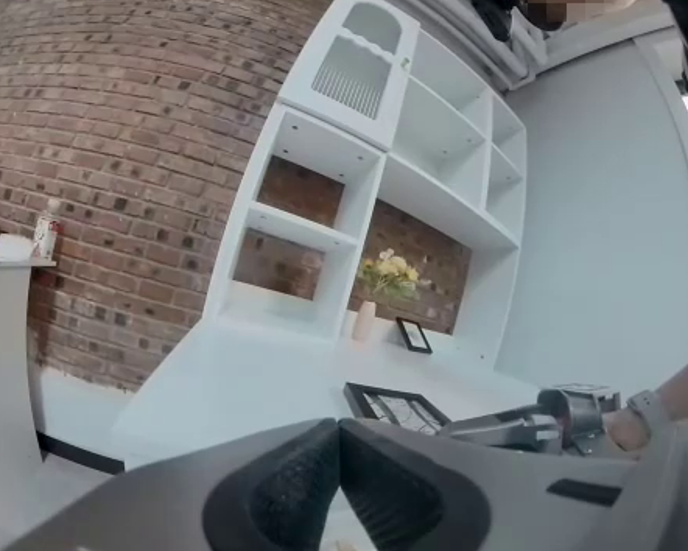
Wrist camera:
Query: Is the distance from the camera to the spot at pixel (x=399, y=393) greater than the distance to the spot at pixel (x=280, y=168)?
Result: no
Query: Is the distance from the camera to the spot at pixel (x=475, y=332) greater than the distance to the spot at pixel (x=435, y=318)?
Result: no
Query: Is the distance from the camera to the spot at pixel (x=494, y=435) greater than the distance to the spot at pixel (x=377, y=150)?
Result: no
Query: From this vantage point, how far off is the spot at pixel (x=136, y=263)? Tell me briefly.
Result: I'd say 58.3 cm.
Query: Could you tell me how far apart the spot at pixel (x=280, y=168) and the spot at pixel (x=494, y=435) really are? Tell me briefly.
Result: They're about 84.6 cm apart.
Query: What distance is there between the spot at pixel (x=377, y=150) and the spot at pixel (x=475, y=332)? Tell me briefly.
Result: 80.5 cm or so.
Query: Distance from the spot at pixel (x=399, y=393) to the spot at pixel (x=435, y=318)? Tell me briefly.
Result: Roughly 87.4 cm in a straight line.
